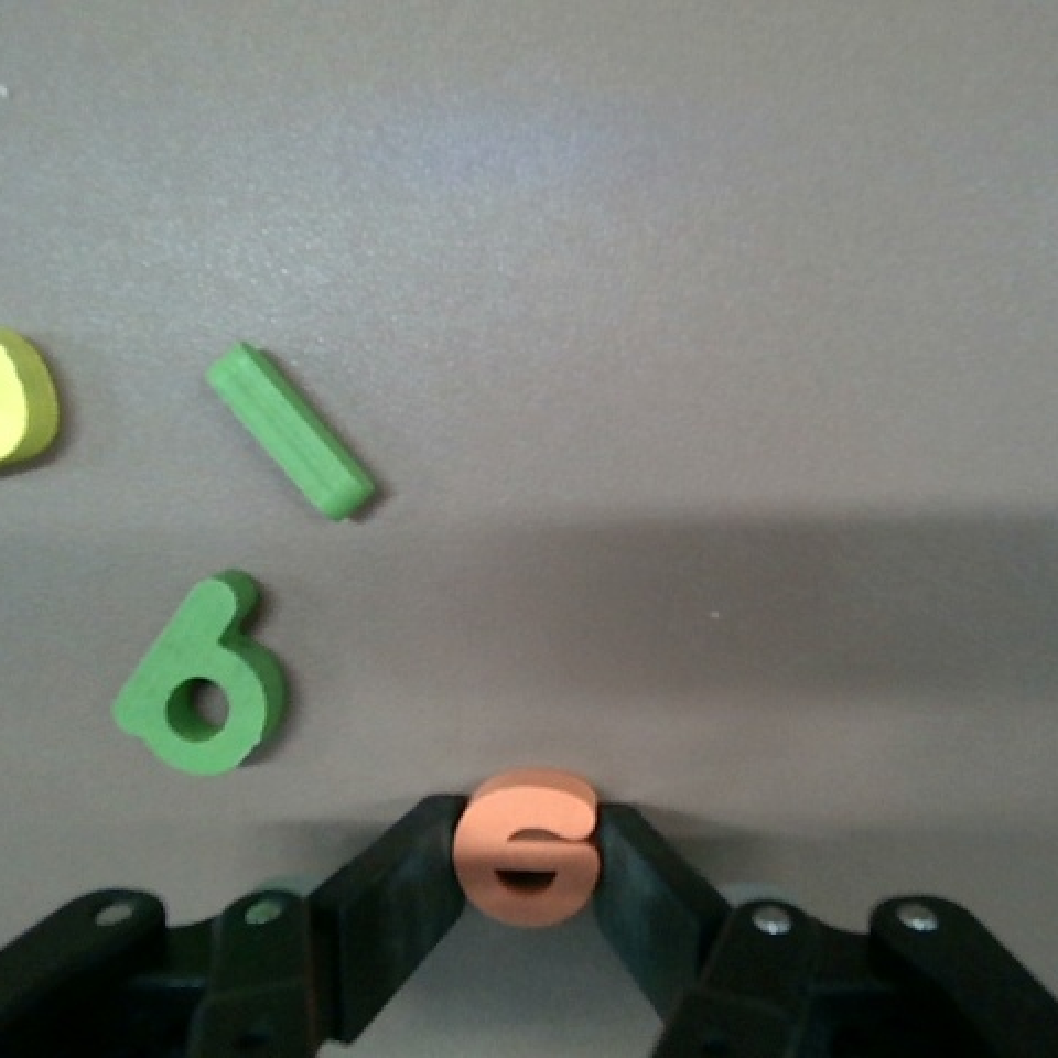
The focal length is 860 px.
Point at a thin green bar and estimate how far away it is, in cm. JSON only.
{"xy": [245, 380], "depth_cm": 13.7}
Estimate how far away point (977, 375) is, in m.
0.14
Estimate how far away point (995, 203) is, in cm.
13.3
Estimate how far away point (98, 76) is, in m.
0.14
